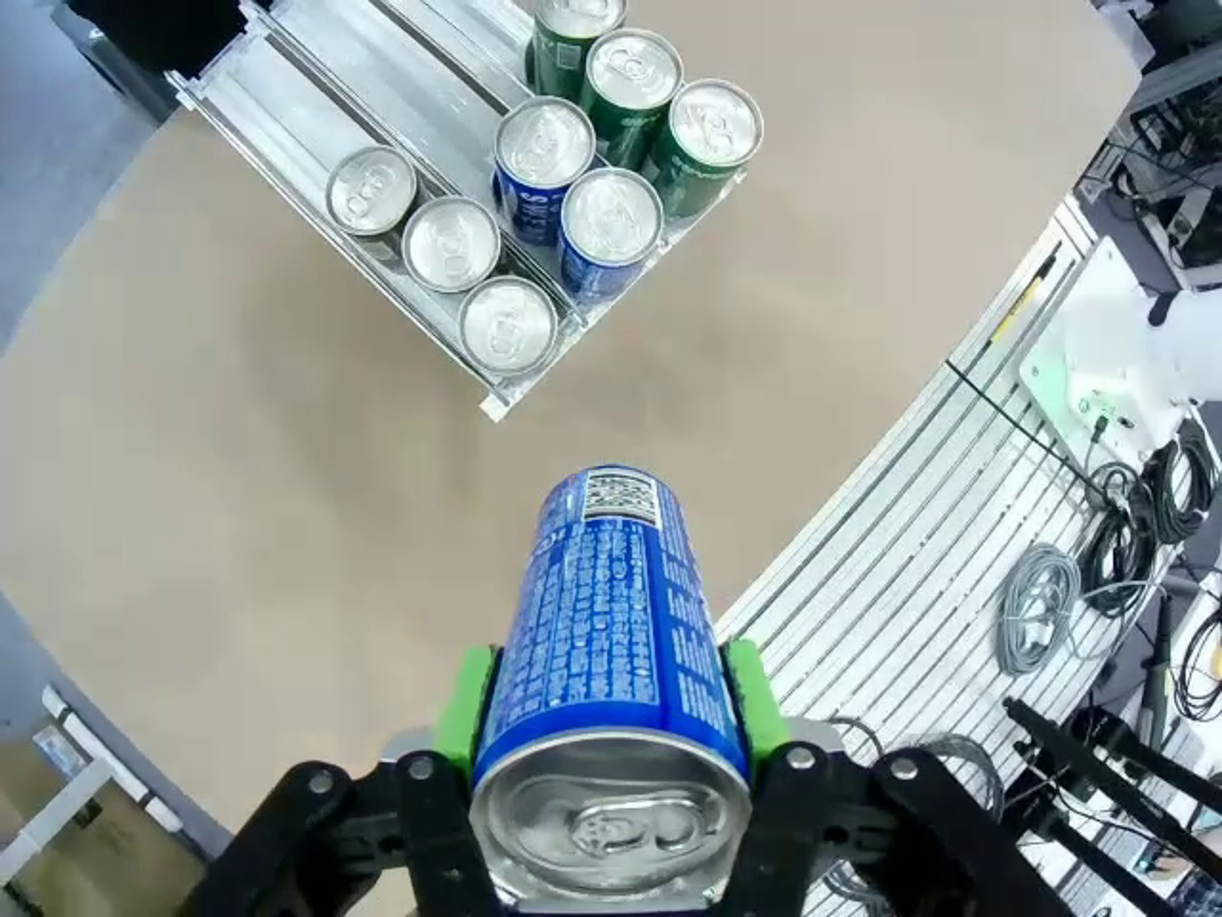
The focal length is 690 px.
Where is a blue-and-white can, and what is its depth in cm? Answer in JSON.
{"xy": [613, 793], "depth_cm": 10.1}
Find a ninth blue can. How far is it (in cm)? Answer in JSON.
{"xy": [613, 209], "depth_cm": 33.1}
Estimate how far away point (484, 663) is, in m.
0.135
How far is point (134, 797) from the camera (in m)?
1.310
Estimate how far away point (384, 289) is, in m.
0.448
